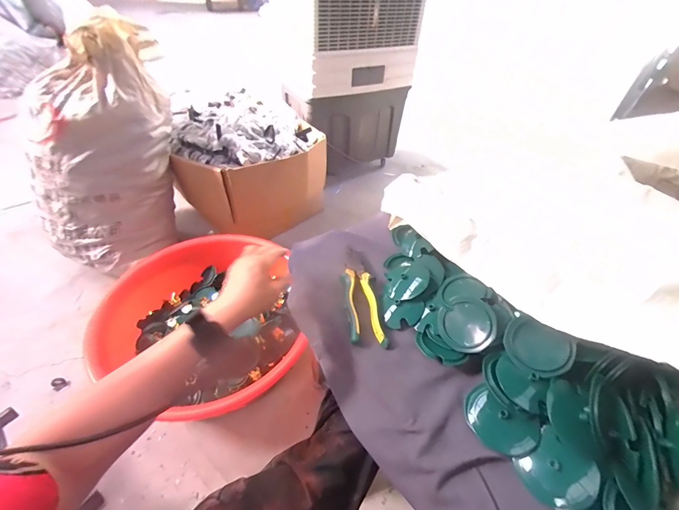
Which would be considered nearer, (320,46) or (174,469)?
(174,469)

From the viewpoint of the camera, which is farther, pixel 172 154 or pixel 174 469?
pixel 172 154

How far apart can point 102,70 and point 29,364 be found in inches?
35.11

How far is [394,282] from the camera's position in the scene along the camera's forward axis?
0.547m

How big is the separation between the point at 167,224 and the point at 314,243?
2.507 feet

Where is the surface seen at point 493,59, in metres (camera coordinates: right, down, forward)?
(0.820, -1.044, 1.668)

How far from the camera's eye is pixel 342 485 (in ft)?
1.321

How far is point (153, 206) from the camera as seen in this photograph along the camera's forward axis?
1.054 metres

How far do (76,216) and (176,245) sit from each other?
0.281m

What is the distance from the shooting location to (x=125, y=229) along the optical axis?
1.012 metres

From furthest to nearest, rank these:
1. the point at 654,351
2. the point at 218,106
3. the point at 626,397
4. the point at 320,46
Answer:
the point at 218,106, the point at 320,46, the point at 626,397, the point at 654,351

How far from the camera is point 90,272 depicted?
3.425 feet

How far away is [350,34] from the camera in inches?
48.36

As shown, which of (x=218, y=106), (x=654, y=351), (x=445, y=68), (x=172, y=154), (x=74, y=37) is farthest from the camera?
(x=445, y=68)

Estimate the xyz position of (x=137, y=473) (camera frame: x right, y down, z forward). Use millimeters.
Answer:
(-488, 529, 755)

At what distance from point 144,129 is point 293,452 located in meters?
0.986

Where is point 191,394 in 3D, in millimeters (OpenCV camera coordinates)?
(-369, 346, 777)

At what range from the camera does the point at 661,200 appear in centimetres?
39.1

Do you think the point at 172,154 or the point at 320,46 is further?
the point at 320,46

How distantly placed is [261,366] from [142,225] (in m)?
0.644

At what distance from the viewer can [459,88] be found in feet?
5.474

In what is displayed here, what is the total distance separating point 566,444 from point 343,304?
0.321 metres

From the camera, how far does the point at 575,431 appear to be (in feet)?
1.159
